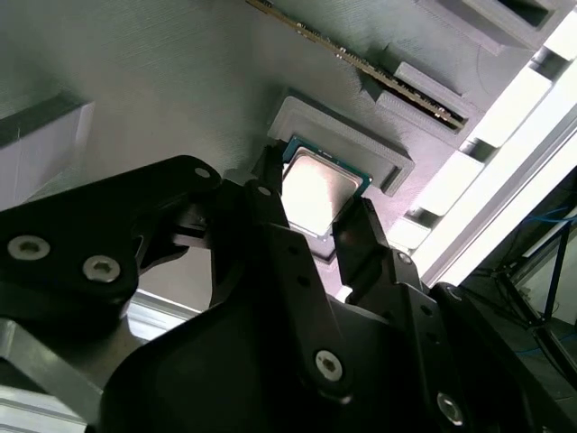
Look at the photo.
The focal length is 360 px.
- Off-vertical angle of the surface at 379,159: 84°
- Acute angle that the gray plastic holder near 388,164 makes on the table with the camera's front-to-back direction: 65°
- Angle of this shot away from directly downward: 32°
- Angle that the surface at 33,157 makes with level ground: 89°
